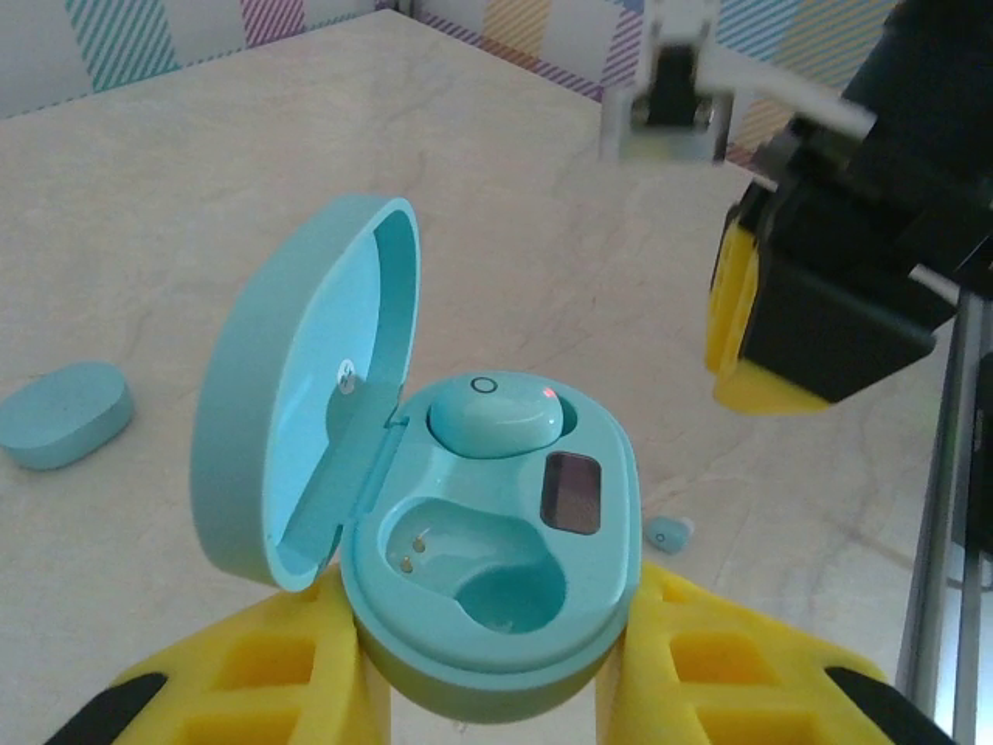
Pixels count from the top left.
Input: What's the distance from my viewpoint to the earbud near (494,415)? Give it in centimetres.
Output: Somewhere near 9.2 centimetres.
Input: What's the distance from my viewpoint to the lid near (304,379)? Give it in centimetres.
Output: Somewhere near 8.3 centimetres.
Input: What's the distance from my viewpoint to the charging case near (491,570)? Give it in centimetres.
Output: Somewhere near 8.0 centimetres.
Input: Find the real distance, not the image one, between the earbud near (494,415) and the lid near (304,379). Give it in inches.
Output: Roughly 1.1 inches.
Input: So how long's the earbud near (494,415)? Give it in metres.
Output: I make the earbud near (494,415) about 0.021 metres.
